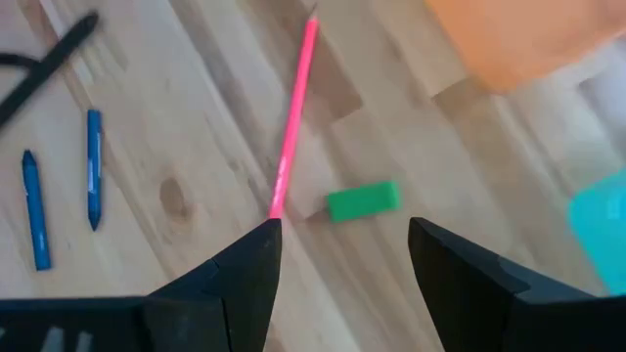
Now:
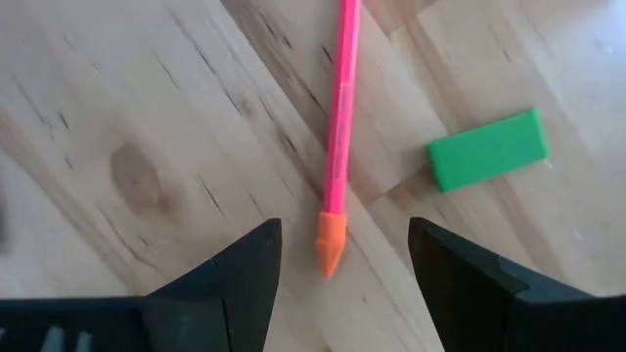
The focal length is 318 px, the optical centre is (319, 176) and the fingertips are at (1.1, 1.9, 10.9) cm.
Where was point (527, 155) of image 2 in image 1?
[383, 204]
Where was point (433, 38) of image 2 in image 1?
[339, 137]
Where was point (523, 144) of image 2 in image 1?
[381, 198]
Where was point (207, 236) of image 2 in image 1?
[206, 238]
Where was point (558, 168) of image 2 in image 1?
[406, 214]
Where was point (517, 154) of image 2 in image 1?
[378, 203]
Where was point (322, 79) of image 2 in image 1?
[276, 154]
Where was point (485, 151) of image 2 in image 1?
[359, 200]
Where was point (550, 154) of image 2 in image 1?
[400, 205]
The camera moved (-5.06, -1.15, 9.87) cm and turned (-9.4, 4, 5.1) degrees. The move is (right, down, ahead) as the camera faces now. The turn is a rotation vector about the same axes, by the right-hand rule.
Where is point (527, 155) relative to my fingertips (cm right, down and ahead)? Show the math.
Match in image 1: (383, 204)
Lens distortion: small
Without the rotation = (383, 204) rotated by (9.4, -4, -5.1) degrees = (360, 147)
Shift in x = 360 - 527 = -167 px
Pixels from centre = 360 - 319 = 41 px
Depth = (focal length * move right - pixels from centre * move ahead) / shift = (318 * (-5.06) - 41 * 9.87) / (-167) = (-1609.08 - 404.67) / (-167) = -2013.75 / (-167) = 12.1 cm
Right of the camera = (x - centre x) * depth / focal length = (527 - 319) * 12.1 / 318 = 7.9 cm
Down from the camera = (y - centre y) * depth / focal length = (155 - 176) * 12.1 / 318 = -0.8 cm
Offset = (right, down, depth) - fingertips = (7.9, -0.8, 12.1) - (1.1, 1.9, 10.9) = (6.8, -2.7, 1.2) cm
Between the fingers? no
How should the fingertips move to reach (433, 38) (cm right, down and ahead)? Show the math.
Match in image 1: (339, 137)
Lens distortion: small
Without the rotation = (339, 137) rotated by (9.4, -4, -5.1) degrees = (311, 82)
Shift in x = 311 - 433 = -122 px
Pixels from centre = 311 - 319 = -8 px
Depth = (focal length * move right - pixels from centre * move ahead) / shift = (318 * (-5.06) - (-8) * 9.87) / (-122) = (-1609.08 - (-78.96)) / (-122) = -1530.12 / (-122) = 12.5 cm
Right of the camera = (x - centre x) * depth / focal length = (433 - 319) * 12.5 / 318 = 4.5 cm
Down from the camera = (y - centre y) * depth / focal length = (38 - 176) * 12.5 / 318 = -5.4 cm
Offset = (right, down, depth) - fingertips = (4.5, -5.4, 12.5) - (1.1, 1.9, 10.9) = (3.4, -7.3, 1.6) cm
Between the fingers? no
